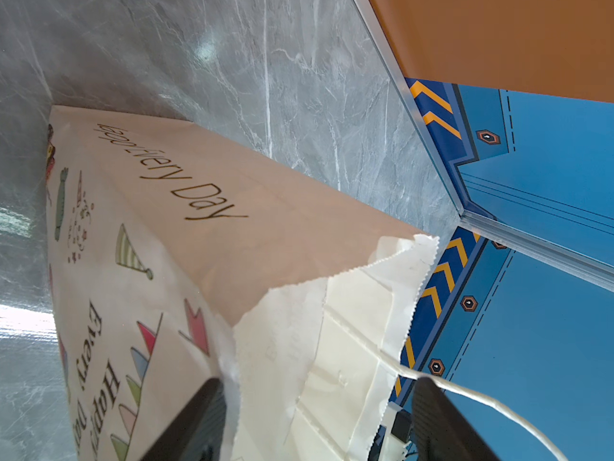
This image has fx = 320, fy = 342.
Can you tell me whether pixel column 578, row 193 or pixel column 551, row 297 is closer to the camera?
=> pixel column 578, row 193
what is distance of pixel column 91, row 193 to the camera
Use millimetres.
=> 164
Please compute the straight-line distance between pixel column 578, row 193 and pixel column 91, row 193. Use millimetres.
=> 732
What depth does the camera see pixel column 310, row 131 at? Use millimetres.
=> 431
